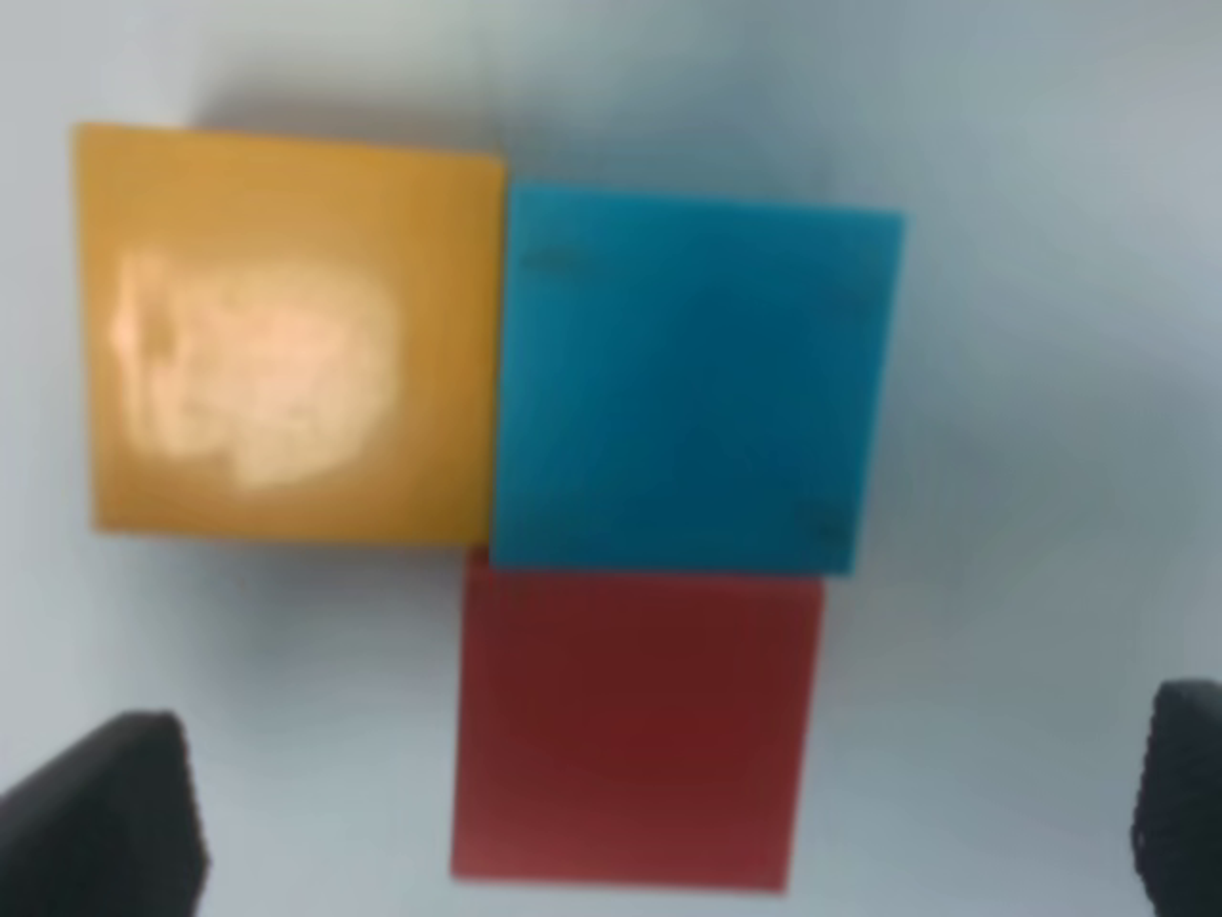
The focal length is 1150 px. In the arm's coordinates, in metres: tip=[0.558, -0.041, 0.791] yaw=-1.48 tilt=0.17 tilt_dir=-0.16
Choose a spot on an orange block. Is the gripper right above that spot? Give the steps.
Orange block: at (289, 335)
Where the gripper would land: (640, 698)
Gap right in the image ≈ -0.037 m
Gap up in the image ≈ 0.044 m
Image right, in the arm's axes = (cos(yaw), sin(yaw)) = (cos(-1.48), sin(-1.48)) = (0.091, -0.996)
Image up, in the arm's axes = (-sin(yaw), cos(yaw)) = (0.996, 0.091)
Move = gap right · image right + gap up · image up = -0.037 · (0.091, -0.996) + 0.044 · (0.996, 0.091) = (0.040, 0.041) m
Goal = tip + move = (0.558, -0.041) + (0.040, 0.041) = (0.598, 0.000) m
Distance to move = √(0.040² + 0.041²) = 0.057 m
Lined up (within 0.02 m)? 0.057 ≥ 0.02, so no
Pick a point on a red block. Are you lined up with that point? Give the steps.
Red block: at (631, 726)
Where the gripper would land: (640, 698)
Gap right in the image ≈ -0.001 m
Gap up in the image ≈ -0.003 m
Image right, in the arm's axes = (cos(yaw), sin(yaw)) = (cos(-1.48), sin(-1.48)) = (0.091, -0.996)
Image up, in the arm's axes = (-sin(yaw), cos(yaw)) = (0.996, 0.091)
Move = gap right · image right + gap up · image up = -0.001 · (0.091, -0.996) + (-0.003) · (0.996, 0.091) = (-0.003, 0.001) m
Goal = tip + move = (0.558, -0.041) + (-0.003, 0.001) = (0.555, -0.040) m
Distance to move = √((-0.003)² + 0.001²) = 0.003 m
Lined up (within 0.02 m)? 0.003 < 0.02, so yes
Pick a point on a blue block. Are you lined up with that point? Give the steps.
Blue block: at (688, 383)
Where the gripper would land: (640, 698)
Gap right in the image ≈ 0.005 m
Gap up in the image ≈ 0.039 m
Image right, in the arm's axes = (cos(yaw), sin(yaw)) = (cos(-1.48), sin(-1.48)) = (0.091, -0.996)
Image up, in the arm's axes = (-sin(yaw), cos(yaw)) = (0.996, 0.091)
Move = gap right · image right + gap up · image up = 0.005 · (0.091, -0.996) + 0.039 · (0.996, 0.091) = (0.039, -0.001) m
Goal = tip + move = (0.558, -0.041) + (0.039, -0.001) = (0.597, -0.042) m
Distance to move = √(0.039² + (-0.001)²) = 0.039 m
Lined up (within 0.02 m)? 0.039 ≥ 0.02, so no
